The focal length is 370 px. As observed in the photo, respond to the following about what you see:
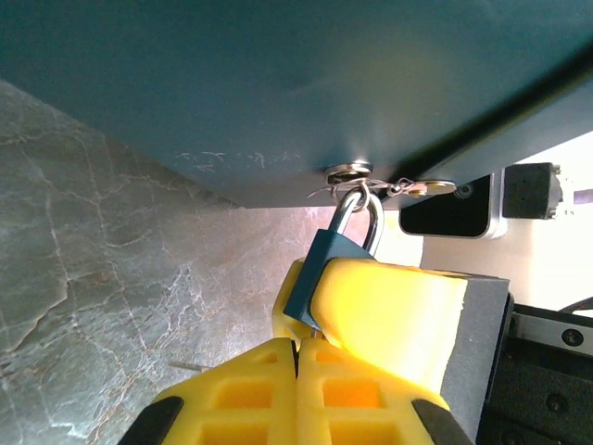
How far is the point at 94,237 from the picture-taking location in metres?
0.099

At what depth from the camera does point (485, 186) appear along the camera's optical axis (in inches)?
5.70

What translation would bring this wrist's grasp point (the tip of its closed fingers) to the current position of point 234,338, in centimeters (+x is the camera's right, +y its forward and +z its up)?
(-2.7, 7.4, -1.8)

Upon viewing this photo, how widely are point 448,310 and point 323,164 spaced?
4.7cm

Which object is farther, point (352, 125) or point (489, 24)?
point (352, 125)

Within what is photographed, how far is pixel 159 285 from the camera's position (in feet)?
0.402

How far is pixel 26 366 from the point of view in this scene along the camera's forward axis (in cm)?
8.1

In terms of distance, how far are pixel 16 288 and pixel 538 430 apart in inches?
5.87

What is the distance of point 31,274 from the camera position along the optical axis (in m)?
0.083

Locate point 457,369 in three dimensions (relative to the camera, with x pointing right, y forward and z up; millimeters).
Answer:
(42, 93, -37)

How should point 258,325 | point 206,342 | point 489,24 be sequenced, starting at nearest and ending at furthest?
point 489,24 < point 206,342 < point 258,325

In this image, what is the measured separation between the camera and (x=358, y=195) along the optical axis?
97 millimetres

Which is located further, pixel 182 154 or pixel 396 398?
pixel 182 154

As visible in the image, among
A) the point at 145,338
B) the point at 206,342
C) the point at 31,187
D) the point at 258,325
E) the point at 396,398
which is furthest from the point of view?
the point at 258,325

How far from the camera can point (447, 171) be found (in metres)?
0.088

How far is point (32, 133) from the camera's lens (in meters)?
0.084

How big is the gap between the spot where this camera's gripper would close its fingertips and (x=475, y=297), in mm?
51

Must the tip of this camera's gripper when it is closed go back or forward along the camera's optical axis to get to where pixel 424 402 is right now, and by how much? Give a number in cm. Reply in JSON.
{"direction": "back", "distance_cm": 3.2}

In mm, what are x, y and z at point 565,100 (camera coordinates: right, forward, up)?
(39, 52, 18)

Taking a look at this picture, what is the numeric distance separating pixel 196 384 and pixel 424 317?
5.3 cm

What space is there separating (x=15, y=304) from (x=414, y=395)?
0.279 ft

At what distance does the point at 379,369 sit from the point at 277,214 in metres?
0.152

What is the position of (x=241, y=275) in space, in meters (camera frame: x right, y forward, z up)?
(-0.024, 0.176, -0.025)

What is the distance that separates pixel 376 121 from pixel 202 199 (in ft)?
0.320

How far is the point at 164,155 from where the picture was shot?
87 millimetres

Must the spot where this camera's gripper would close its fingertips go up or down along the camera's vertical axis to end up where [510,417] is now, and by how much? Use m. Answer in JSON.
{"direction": "down", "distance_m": 0.028}

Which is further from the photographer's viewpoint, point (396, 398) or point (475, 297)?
point (475, 297)
